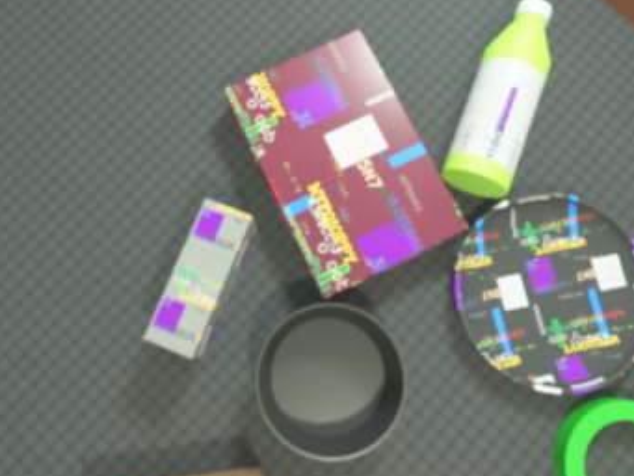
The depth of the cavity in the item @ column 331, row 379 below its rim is 5 centimeters.
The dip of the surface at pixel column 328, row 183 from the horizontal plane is 0°.
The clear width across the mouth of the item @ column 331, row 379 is 11 centimeters.
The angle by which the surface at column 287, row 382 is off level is 0°.
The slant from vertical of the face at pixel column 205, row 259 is 90°.
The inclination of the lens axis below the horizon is 81°.
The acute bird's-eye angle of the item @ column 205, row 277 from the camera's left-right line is 69°.
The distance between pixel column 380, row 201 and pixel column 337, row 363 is 14 centimeters.
